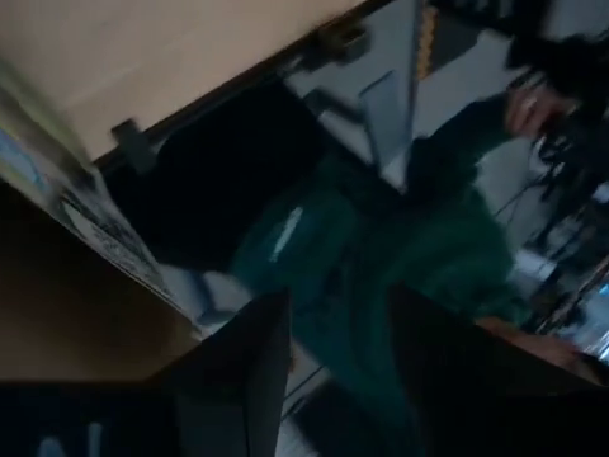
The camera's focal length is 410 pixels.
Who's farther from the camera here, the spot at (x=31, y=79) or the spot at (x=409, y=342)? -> The spot at (x=31, y=79).
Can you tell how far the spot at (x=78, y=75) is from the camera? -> 13.6 inches.
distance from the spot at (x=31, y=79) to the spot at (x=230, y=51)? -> 7.2 inches.
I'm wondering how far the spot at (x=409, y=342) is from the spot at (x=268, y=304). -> 1.2 inches.
